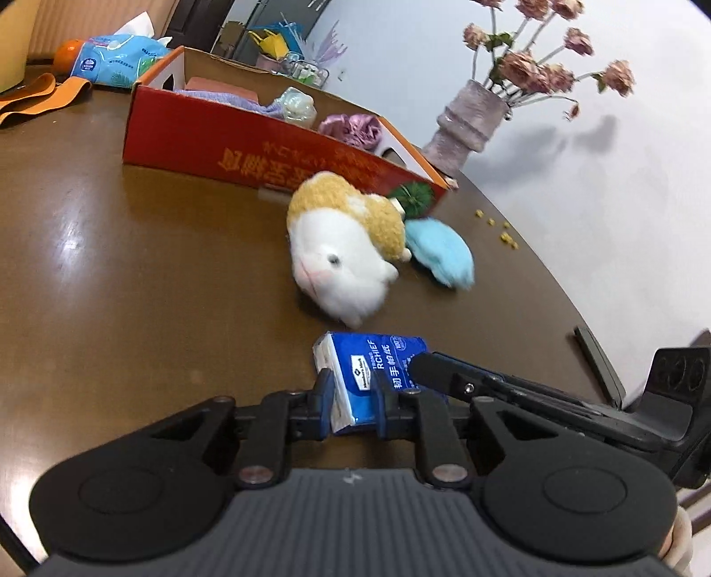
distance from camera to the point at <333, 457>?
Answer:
Looks like 15.1 cm.
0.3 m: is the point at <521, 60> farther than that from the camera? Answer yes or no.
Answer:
Yes.
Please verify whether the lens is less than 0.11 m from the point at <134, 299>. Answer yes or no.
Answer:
No.
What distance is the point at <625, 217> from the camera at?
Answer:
Looks like 53.2 cm.
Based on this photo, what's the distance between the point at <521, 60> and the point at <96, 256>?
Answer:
~66.2 cm
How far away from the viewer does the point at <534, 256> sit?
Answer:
Somewhere near 67.7 cm.
